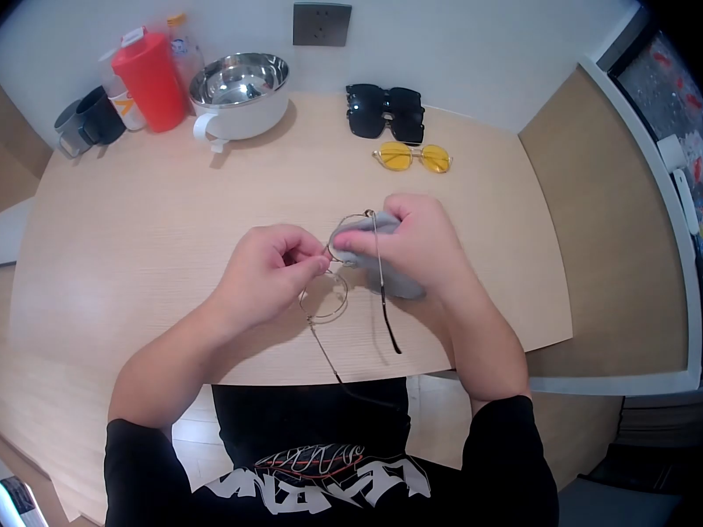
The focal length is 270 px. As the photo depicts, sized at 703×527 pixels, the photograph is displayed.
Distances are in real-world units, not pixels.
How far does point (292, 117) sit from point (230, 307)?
1.156ft

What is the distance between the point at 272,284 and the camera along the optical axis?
215mm

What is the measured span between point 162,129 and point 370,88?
0.386 metres

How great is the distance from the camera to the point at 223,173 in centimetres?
36.1

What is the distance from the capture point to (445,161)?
17.14 inches

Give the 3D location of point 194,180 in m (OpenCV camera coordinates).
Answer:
(-0.233, -0.131, 0.347)

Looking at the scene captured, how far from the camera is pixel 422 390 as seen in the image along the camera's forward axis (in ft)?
3.622

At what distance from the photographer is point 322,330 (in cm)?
32.5

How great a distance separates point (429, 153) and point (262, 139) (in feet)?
0.908

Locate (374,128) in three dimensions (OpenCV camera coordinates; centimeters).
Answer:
(4.4, -23.5, 42.8)

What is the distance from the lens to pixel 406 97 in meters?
0.448

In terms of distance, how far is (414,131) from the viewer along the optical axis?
1.464 feet

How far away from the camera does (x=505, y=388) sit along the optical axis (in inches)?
10.71

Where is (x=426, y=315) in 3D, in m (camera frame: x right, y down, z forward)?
(0.102, 0.070, 0.353)

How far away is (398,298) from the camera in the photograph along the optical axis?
1.153ft

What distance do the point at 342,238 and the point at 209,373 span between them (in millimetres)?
205
